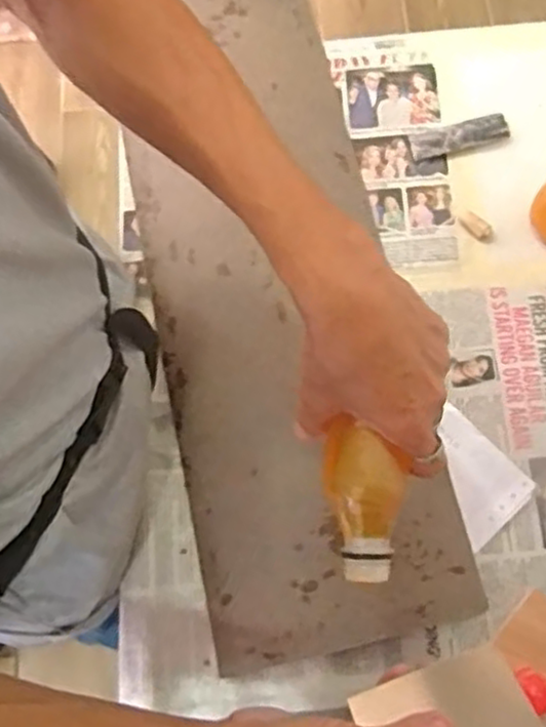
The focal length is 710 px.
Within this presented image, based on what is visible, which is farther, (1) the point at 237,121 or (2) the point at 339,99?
(2) the point at 339,99

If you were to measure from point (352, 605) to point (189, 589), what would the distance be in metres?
0.129

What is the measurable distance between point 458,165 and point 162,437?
0.354 meters

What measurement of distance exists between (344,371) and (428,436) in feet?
0.218

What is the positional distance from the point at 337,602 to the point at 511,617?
0.133m

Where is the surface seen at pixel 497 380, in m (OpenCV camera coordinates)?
(0.186, 0.014, 0.574)

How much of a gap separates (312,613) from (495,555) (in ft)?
0.483

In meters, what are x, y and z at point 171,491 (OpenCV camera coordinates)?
(-0.078, 0.101, 0.576)

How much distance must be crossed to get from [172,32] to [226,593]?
387 millimetres

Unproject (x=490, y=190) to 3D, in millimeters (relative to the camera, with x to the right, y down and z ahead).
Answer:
(197, -157, 627)

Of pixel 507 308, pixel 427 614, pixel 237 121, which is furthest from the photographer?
pixel 507 308

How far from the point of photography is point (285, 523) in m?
0.545

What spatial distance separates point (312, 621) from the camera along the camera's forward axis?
52.0 centimetres

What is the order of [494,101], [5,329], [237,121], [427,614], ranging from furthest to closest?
[494,101], [427,614], [237,121], [5,329]

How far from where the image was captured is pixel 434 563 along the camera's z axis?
529mm

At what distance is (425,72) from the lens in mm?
664

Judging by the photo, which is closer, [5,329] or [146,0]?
[5,329]

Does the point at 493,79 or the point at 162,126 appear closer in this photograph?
the point at 162,126

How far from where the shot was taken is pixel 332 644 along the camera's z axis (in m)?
0.512

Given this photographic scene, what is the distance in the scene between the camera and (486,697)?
0.399m

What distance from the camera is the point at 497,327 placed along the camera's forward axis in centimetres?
58.7

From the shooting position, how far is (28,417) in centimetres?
39.1

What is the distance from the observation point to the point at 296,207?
0.353 meters
